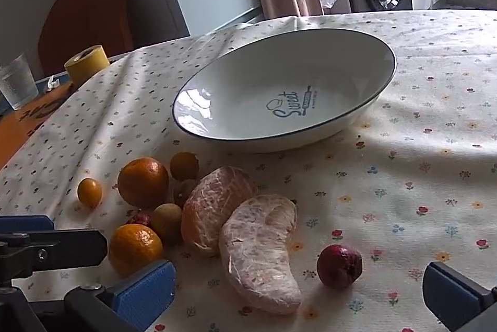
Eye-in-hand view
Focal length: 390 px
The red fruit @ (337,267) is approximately 2.5cm in width.
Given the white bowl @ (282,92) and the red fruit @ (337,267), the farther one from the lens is the white bowl.
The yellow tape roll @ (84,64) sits 59.3cm from the camera.
